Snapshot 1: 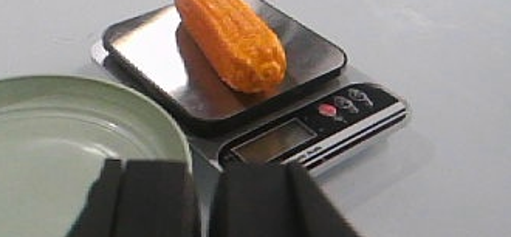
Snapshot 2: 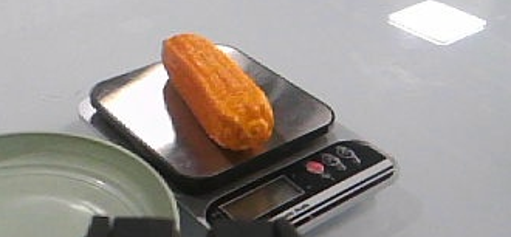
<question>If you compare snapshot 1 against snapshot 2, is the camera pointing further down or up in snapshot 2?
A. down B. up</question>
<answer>B</answer>
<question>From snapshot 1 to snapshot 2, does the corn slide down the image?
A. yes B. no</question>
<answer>A</answer>
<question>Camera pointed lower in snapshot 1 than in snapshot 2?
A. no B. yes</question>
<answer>B</answer>
